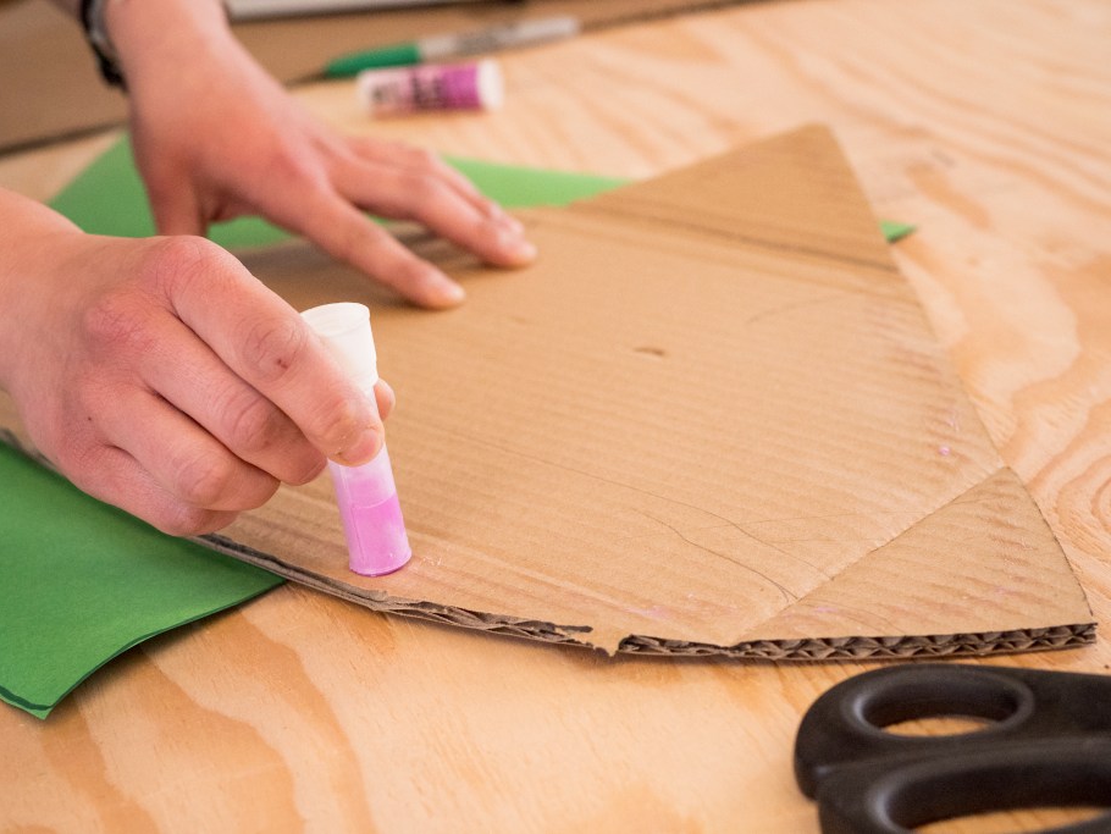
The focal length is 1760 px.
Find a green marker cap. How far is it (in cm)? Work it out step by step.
Location: (374, 59)
Edges: (326, 68), (419, 51)
Apparent size = sqrt((419 - 326)**2 + (68 - 51)**2) = 95 px
Physical size ~ 5.7 cm
Depth = focal length * physical size / apparent size = 1760 * 5.7 / 95 = 105.6 cm
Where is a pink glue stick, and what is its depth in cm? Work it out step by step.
Location: (375, 475)
Edges: (340, 305), (380, 575)
Apparent size = sqrt((380 - 340)**2 + (575 - 305)**2) = 273 px
Physical size ~ 8.4 cm
Depth = focal length * physical size / apparent size = 1760 * 8.4 / 273 = 54.2 cm
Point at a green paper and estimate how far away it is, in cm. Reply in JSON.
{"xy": [57, 537], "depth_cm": 60.4}
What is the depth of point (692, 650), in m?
0.507
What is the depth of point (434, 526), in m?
0.574
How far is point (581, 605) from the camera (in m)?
0.523
